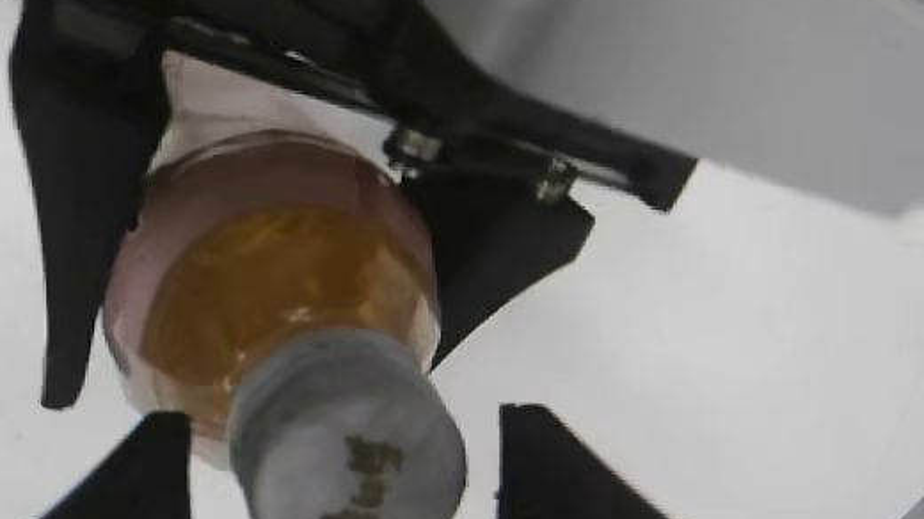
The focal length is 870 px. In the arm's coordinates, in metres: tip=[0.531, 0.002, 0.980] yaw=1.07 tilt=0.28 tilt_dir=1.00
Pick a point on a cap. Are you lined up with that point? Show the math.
Cap: pixel (347, 473)
Where the gripper would land: (351, 478)
Error right in the picture: about -0.004 m
Error up in the picture: about 0.010 m
Picture right, in the arm's axes = (cos(yaw), sin(yaw)) = (cos(1.07), sin(1.07)) = (0.480, 0.877)
Picture up, in the arm's axes = (-sin(yaw), cos(yaw)) = (-0.877, 0.480)
Move = error right * picture right + error up * picture up = -0.004 * (0.480, 0.877) + 0.010 * (-0.877, 0.480) = (-0.011, 0.001) m
Target = tip + move = (0.531, 0.002) + (-0.011, 0.001) = (0.520, 0.003) m
Distance to move = sqrt((-0.011)^2 + 0.001^2) = 0.011 m
Lined up (within 0.02 m)? 0.011 < 0.02, so yes
